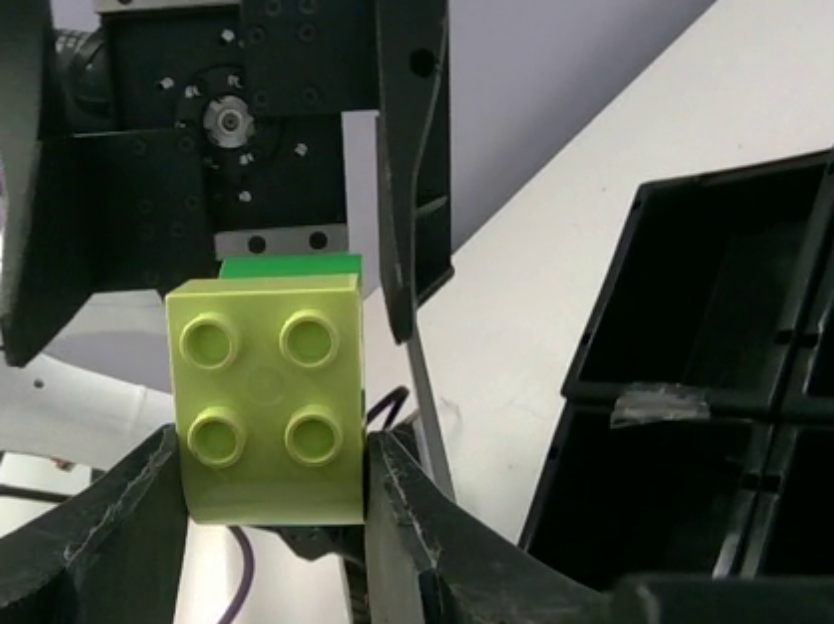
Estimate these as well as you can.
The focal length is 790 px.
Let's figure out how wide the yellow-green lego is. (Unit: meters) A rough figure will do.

0.03m

